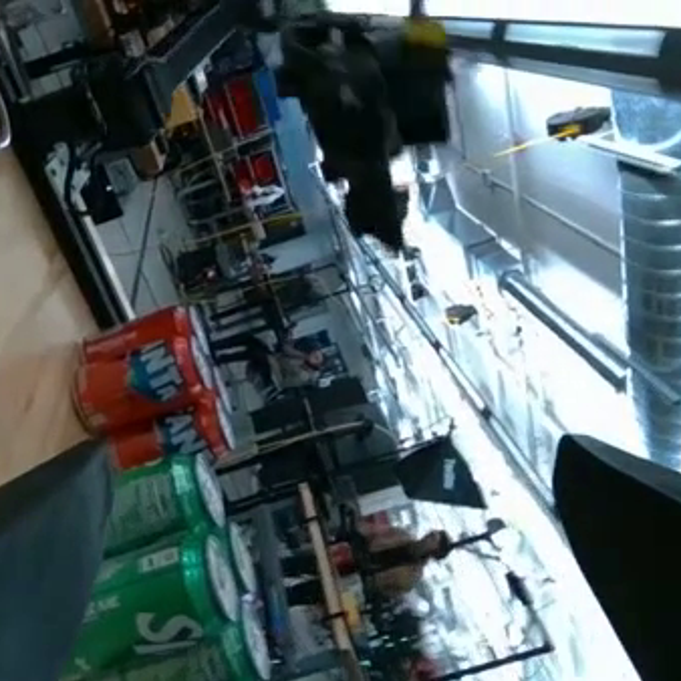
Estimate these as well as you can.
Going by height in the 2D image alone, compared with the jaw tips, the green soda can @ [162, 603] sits lower.
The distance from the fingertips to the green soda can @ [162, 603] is 332mm.
